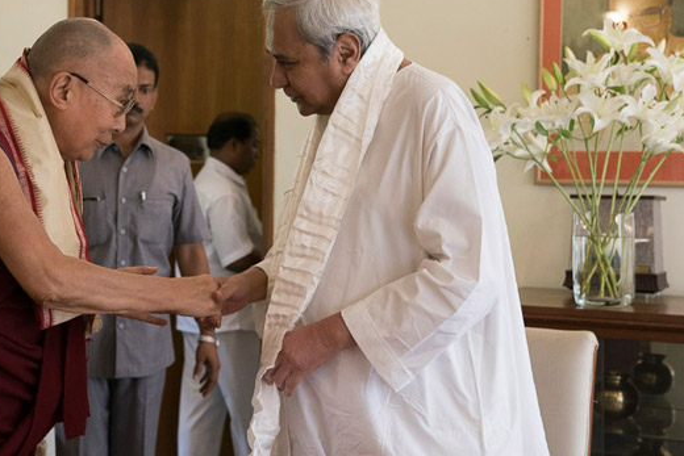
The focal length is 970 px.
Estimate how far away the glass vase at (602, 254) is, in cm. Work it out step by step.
Edge pixels: (618, 213), (617, 306)
Physical size ~ 26.4 cm
Apparent size = sqrt((618 - 617)**2 + (306 - 213)**2) = 93 px
Depth = focal length * physical size / apparent size = 970 * 26.4 / 93 = 275.4 cm
